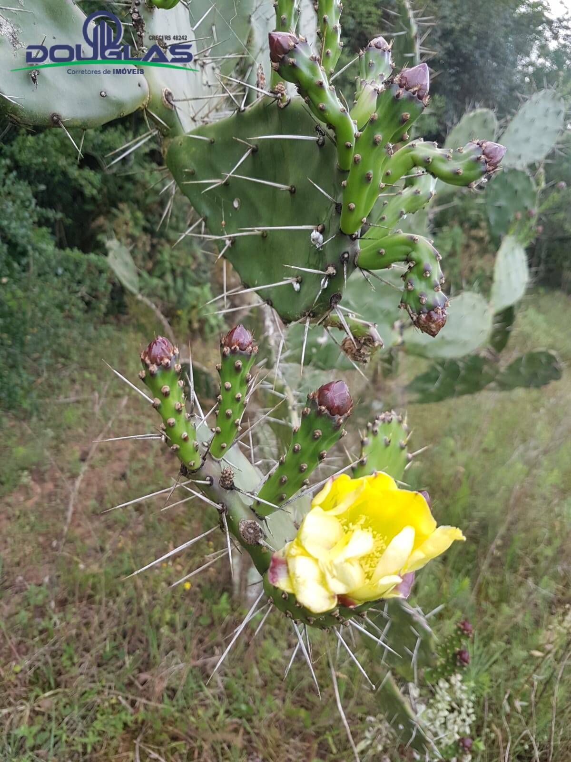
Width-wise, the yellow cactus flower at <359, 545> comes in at 6.2 centimeters.
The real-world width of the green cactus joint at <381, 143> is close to 2.0 centimeters.
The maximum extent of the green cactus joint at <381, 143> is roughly 8.0 centimeters.
